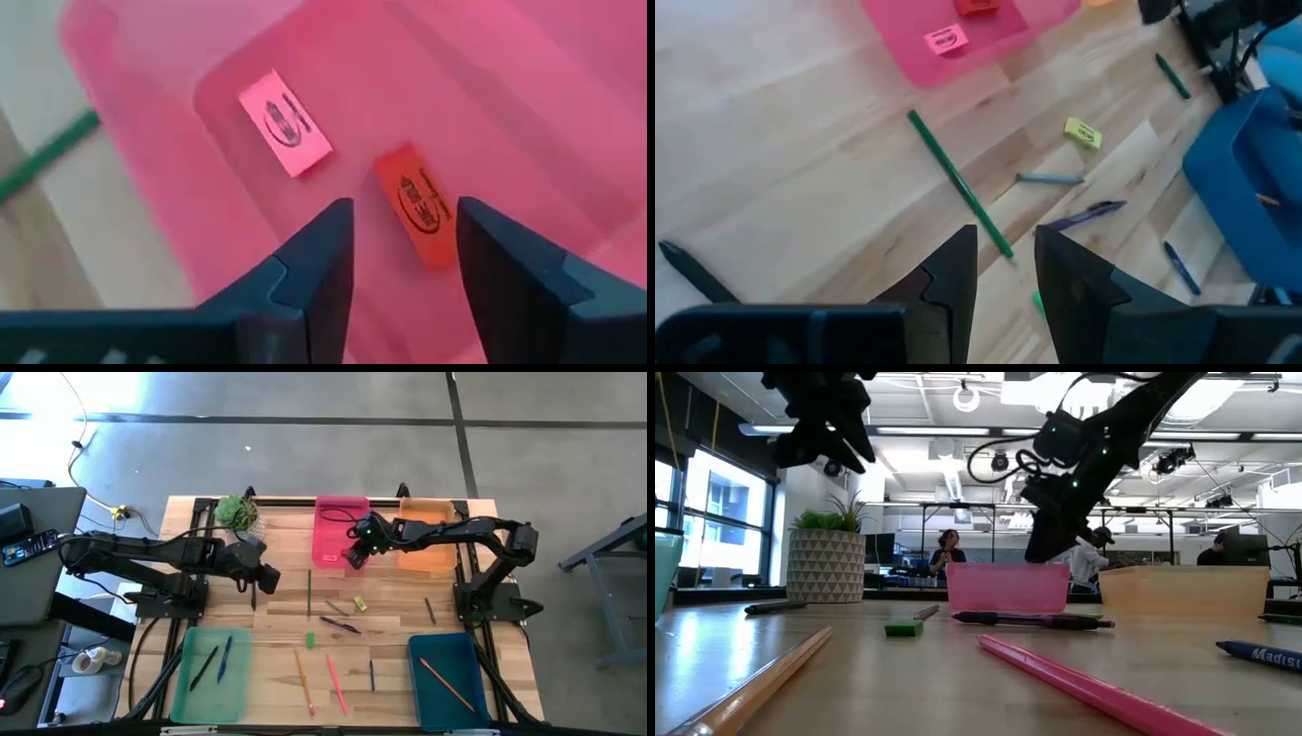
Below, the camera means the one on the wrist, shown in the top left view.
the red eraser located at (416, 206) length = 0.050 m
the red eraser located at (416, 206) measured width = 0.019 m
